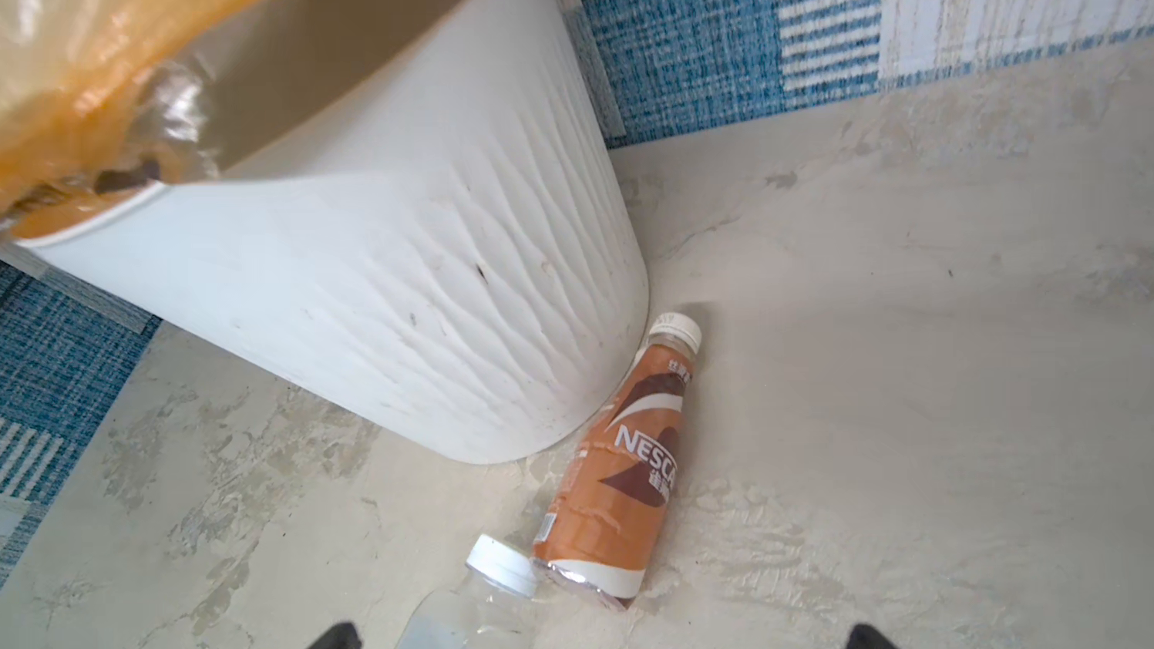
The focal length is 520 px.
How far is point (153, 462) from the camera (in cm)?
51.3
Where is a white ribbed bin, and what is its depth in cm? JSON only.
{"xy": [413, 264], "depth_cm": 19.9}
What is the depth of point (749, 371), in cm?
32.2
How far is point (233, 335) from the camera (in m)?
0.208
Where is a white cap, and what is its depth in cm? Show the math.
Pixel: (496, 559)
Opposite edges: (473, 548), (536, 583)
Size in the image = √((536 - 473)² + (583 - 548)²) = 72 px
Real size ≈ 3.8 cm
Distance = focal length · real size / size in the image = 520 · 3.8 / 72 = 27.4 cm
